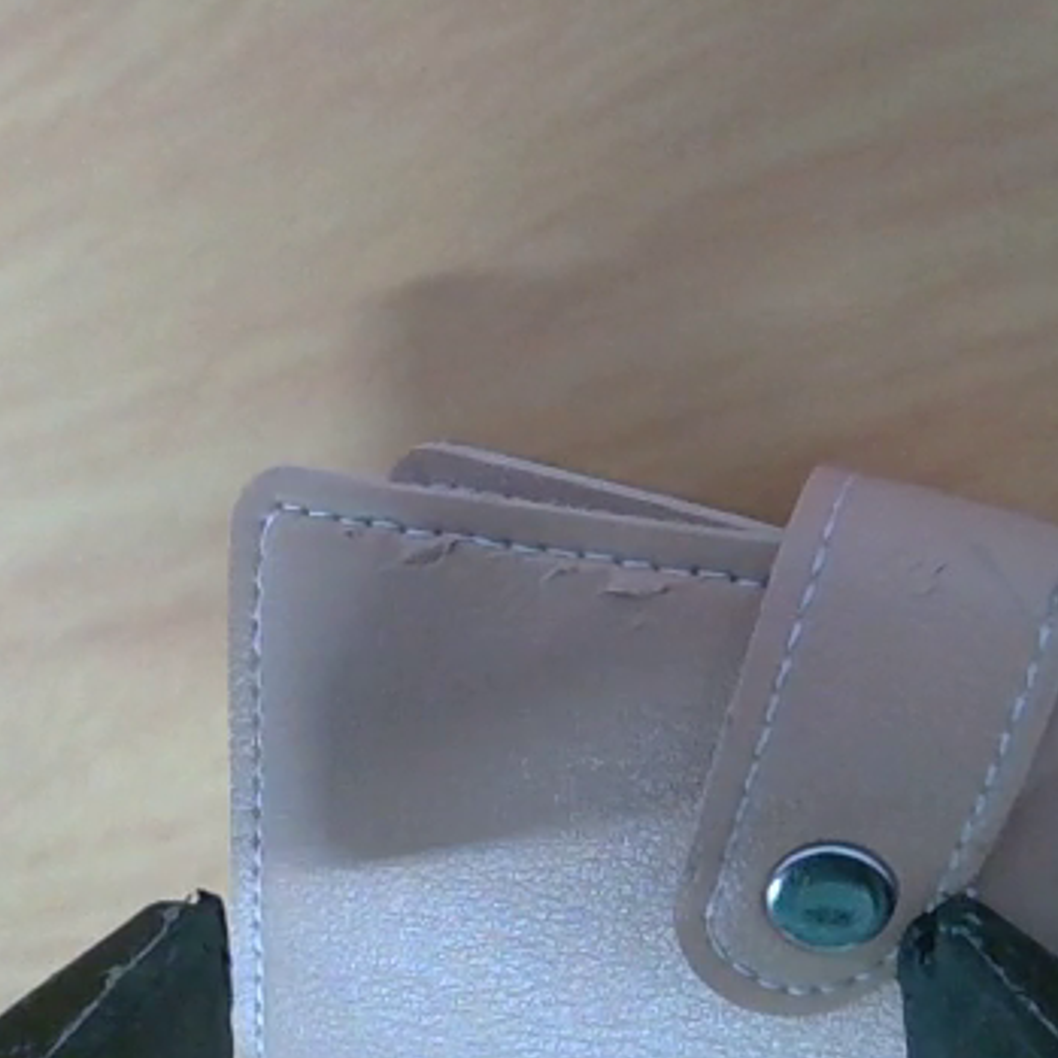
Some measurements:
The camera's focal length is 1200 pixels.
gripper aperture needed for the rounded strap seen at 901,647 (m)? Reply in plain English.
To fit around the rounded strap seen at 901,647, the fingers should spread 0.02 metres.
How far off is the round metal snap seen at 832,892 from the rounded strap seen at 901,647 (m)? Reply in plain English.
The Euclidean distance from the rounded strap seen at 901,647 to the round metal snap seen at 832,892 measures 0.02 metres.
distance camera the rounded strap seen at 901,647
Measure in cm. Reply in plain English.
The rounded strap seen at 901,647 appears at a camera distance of 9 centimetres.
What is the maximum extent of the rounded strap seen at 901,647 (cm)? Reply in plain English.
Taking its longest dimension, the rounded strap seen at 901,647 measures about 4 centimetres.
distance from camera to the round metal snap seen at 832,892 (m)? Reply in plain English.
The camera is separated from the round metal snap seen at 832,892 by 0.09 metres.
